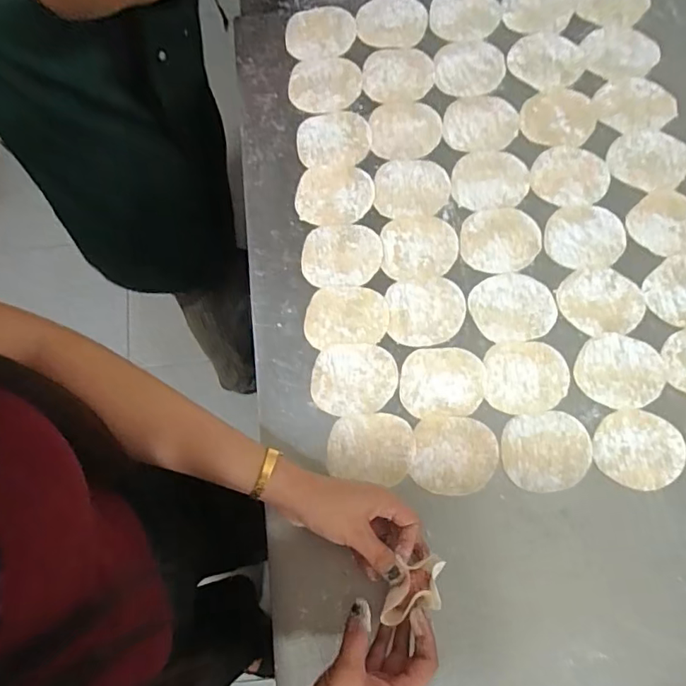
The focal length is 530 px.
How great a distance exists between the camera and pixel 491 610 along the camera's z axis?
17.94 inches

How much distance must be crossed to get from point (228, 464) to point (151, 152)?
1.555ft

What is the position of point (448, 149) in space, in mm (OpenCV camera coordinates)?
(117, -208, 650)

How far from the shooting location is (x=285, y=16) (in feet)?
2.359

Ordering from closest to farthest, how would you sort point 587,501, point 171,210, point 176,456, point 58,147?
1. point 176,456
2. point 587,501
3. point 58,147
4. point 171,210

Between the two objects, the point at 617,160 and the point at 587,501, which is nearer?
the point at 587,501

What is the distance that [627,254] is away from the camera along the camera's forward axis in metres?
0.593

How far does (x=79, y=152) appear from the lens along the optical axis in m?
0.702

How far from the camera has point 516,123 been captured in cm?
65.7

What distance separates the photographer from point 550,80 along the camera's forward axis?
682 millimetres

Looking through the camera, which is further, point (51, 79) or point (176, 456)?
point (51, 79)

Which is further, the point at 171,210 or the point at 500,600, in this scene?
the point at 171,210

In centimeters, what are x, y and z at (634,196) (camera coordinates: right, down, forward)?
(31.2, -14.8, 62.0)

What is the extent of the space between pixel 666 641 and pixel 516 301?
0.345 meters

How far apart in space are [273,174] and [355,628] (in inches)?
19.33

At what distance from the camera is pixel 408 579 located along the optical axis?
412 mm

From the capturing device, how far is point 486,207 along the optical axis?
0.619 meters

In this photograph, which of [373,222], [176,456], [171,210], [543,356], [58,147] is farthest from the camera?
[171,210]

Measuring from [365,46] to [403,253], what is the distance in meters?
0.270

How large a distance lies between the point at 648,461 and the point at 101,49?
693mm

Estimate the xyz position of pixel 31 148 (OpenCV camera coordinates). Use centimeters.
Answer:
(-38.5, -23.1, 69.3)

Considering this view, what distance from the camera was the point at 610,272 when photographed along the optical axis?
586mm

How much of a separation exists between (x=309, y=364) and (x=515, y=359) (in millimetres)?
209
